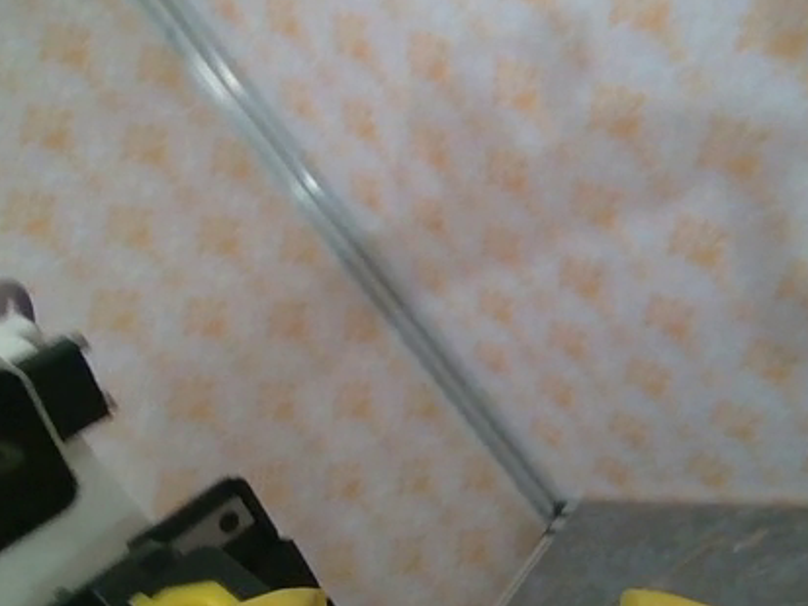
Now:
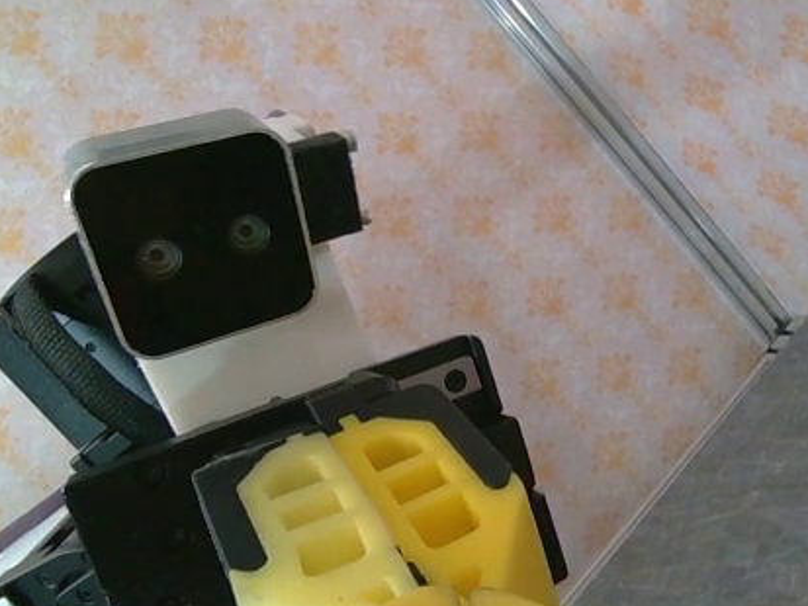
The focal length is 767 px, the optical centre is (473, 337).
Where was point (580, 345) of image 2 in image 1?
[374, 528]
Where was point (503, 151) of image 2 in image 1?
[309, 339]
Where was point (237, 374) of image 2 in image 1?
moved
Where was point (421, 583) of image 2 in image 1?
moved
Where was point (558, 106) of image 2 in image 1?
[362, 300]
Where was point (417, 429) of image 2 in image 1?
moved
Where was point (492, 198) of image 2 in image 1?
[295, 383]
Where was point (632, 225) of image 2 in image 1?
[427, 413]
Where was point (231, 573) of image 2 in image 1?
moved
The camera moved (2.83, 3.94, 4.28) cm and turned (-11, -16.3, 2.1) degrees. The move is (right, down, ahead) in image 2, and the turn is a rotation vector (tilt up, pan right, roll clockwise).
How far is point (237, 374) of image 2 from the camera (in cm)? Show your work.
In image 1: it moved, so can't triangulate
Estimated depth: about 17.7 cm
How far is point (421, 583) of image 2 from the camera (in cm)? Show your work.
In image 1: it moved, so can't triangulate
Estimated depth: about 11.4 cm
